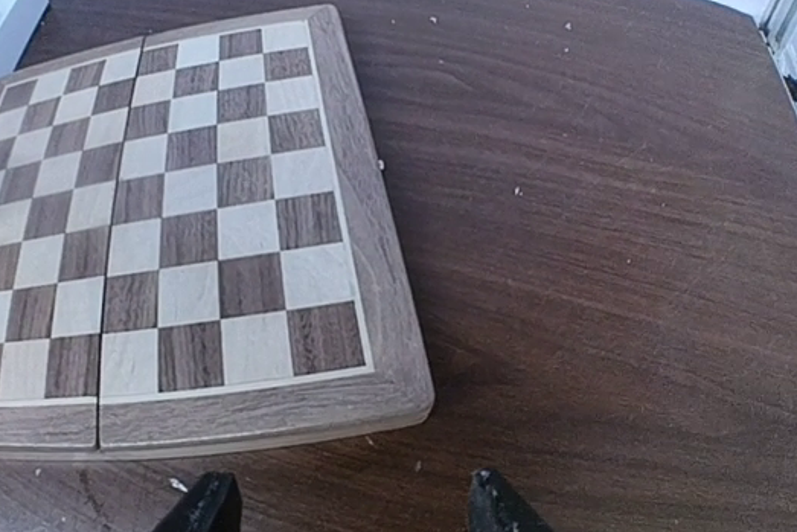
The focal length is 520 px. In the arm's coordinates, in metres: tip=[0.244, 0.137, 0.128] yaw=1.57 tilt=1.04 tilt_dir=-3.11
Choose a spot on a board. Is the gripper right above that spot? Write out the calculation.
Board: pixel (186, 288)
Spot straight below the gripper: (367, 522)
Gap right in the image ≈ -0.079 m
Gap up in the image ≈ 0.100 m
Image right, in the arm's axes = (cos(yaw), sin(yaw)) = (cos(1.57), sin(1.57)) = (0.001, 1.000)
Image up, in the arm's axes = (-sin(yaw), cos(yaw)) = (-1.000, 0.001)
Move = gap right * image right + gap up * image up = -0.079 * (0.001, 1.000) + 0.100 * (-1.000, 0.001) = (-0.100, -0.079) m
Goal = tip + move = (0.244, 0.137) + (-0.100, -0.079) = (0.144, 0.058) m
Distance to move = sqrt((-0.100)^2 + (-0.079)^2) = 0.127 m
Lined up (within 0.02 m)? 0.127 >= 0.02, so no
